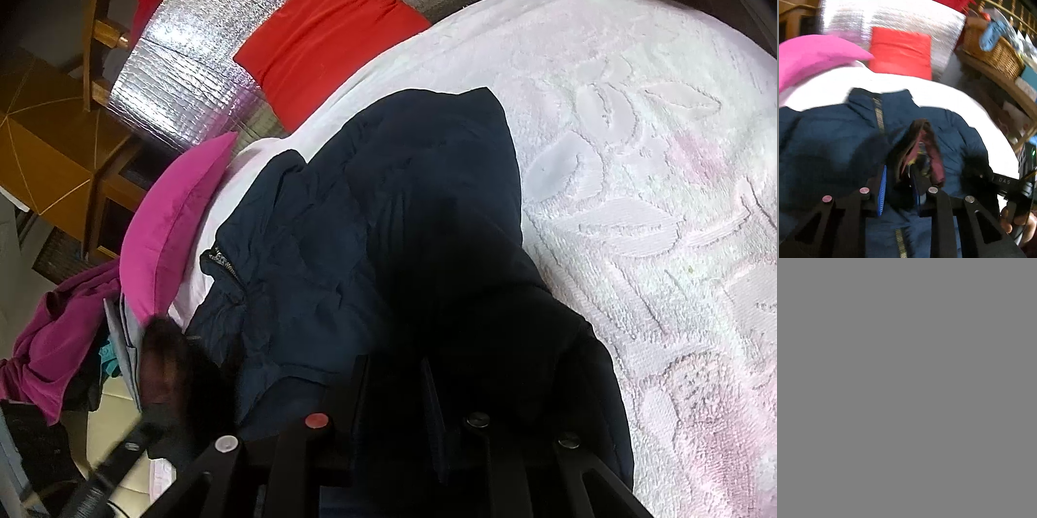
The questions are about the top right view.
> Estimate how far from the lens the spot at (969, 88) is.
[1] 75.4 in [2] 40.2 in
2
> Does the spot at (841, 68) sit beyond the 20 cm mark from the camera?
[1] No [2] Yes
2
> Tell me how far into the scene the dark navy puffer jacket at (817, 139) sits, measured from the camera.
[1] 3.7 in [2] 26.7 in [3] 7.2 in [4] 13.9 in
3
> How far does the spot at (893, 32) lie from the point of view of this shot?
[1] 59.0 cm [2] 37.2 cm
1
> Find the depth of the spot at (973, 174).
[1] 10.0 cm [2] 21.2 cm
2
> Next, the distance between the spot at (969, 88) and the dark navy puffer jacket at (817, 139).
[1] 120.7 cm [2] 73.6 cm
1
